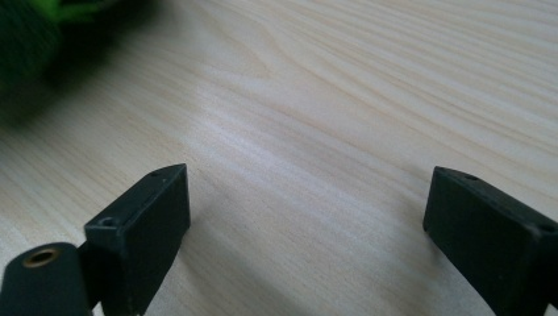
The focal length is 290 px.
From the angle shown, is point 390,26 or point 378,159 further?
point 390,26

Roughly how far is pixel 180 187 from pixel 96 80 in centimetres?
9.2

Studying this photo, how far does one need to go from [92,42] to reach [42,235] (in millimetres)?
100

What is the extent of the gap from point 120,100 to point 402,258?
0.436 feet

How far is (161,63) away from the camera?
14.0 centimetres

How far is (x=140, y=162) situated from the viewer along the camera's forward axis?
0.375ft

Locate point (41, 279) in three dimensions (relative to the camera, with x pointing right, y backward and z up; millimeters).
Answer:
(-40, -48, -20)

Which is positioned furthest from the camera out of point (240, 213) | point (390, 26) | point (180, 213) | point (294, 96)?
point (390, 26)

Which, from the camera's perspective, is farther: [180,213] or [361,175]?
[361,175]

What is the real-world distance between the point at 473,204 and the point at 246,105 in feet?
0.301

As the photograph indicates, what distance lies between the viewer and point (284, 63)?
0.140 m

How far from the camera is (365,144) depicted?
0.118 meters

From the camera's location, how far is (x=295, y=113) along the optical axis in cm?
12.5

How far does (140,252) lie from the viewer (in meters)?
0.060

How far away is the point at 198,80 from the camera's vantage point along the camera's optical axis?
0.135 metres

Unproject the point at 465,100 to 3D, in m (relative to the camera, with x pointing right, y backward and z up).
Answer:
(0.085, -0.129, 0.026)

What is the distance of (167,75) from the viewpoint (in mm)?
137
